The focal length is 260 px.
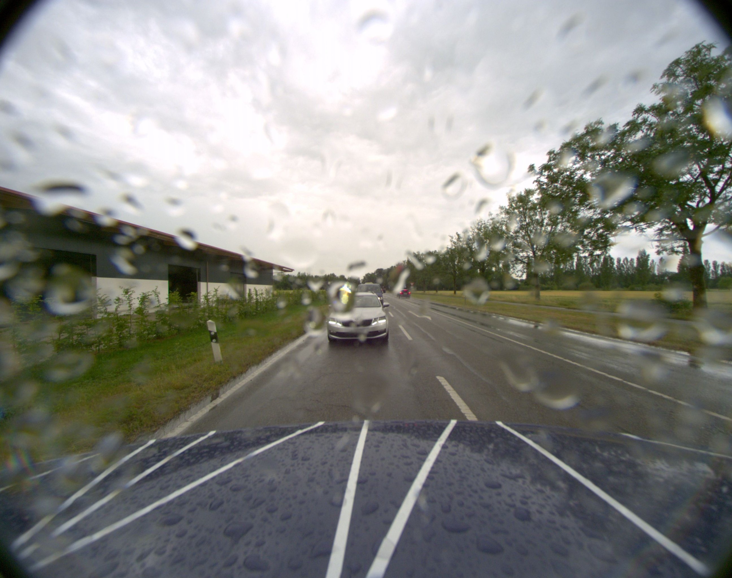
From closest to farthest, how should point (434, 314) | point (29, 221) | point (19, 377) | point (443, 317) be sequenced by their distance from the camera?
point (19, 377)
point (443, 317)
point (434, 314)
point (29, 221)

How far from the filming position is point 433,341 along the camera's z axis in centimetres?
789

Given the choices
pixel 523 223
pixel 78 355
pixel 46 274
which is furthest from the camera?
pixel 46 274

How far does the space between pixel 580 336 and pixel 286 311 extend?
60.3ft

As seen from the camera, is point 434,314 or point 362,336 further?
point 434,314

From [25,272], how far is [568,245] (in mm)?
62364

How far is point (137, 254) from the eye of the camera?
26488mm

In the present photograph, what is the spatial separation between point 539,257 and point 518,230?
5.19m

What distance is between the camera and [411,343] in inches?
300

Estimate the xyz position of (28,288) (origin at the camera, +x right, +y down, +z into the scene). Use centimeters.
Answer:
(-4031, -41, 3062)

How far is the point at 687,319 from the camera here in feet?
42.9

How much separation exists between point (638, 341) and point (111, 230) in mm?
35162

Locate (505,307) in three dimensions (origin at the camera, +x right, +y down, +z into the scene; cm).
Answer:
(1184, 130, 2208)

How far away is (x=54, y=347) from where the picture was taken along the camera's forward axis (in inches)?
245

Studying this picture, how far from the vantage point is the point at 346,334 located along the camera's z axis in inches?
262

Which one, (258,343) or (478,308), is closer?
(258,343)

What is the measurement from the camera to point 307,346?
7.60 meters

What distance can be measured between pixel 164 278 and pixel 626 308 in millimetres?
43662

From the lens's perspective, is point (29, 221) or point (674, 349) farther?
point (29, 221)

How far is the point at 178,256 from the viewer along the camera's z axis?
106 ft

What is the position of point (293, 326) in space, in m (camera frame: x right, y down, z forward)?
(-3.16, 1.49, 11.02)

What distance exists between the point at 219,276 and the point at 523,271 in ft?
141

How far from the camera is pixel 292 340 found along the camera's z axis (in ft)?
26.8
